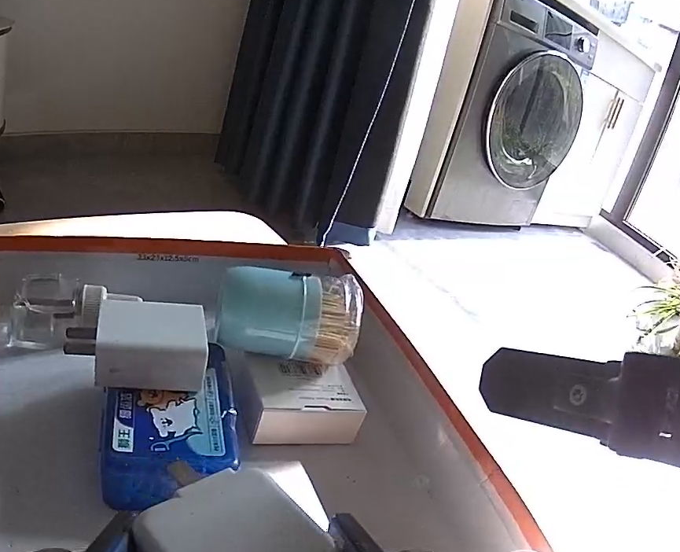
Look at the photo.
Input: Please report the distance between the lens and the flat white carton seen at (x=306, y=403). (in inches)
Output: Roughly 11.2 inches.
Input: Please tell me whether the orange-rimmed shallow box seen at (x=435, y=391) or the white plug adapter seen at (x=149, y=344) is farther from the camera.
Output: The orange-rimmed shallow box.
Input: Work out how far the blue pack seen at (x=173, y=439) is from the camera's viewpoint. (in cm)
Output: Roughly 22.8 centimeters.
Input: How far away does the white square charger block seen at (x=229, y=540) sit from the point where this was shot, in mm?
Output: Roughly 117 millimeters.
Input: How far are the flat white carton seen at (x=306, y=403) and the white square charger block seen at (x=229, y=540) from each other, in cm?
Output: Roughly 16.8 centimeters.
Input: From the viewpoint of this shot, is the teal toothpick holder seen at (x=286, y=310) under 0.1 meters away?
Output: No.
